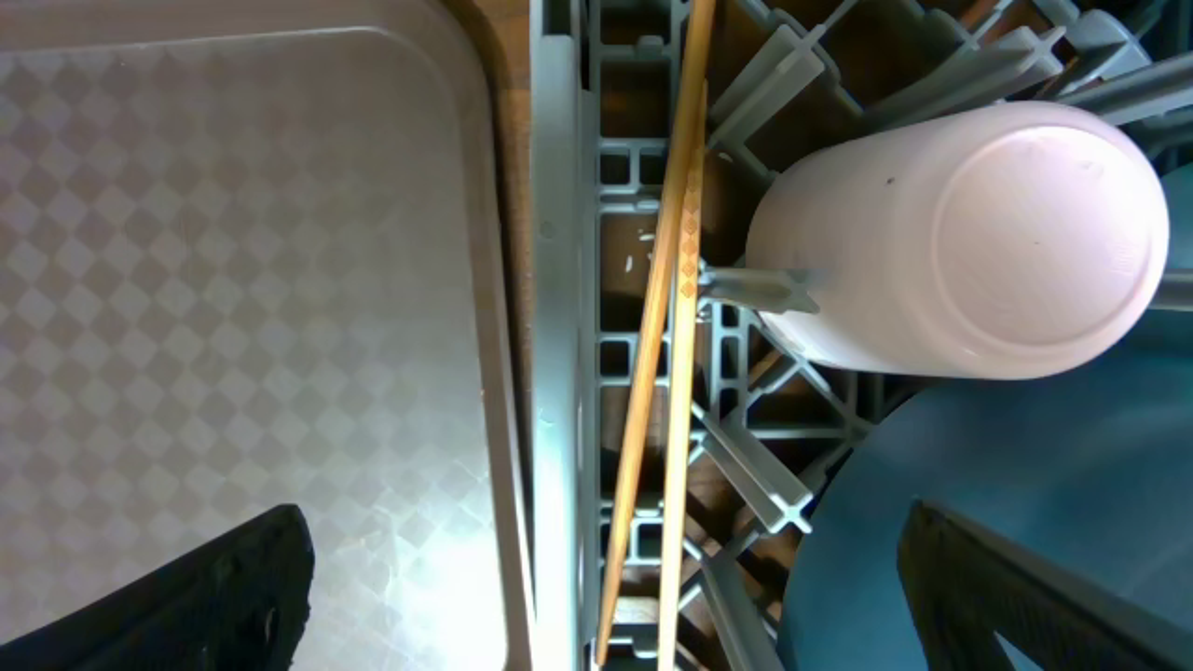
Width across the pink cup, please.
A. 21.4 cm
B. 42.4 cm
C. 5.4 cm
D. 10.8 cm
C
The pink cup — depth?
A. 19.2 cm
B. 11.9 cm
B
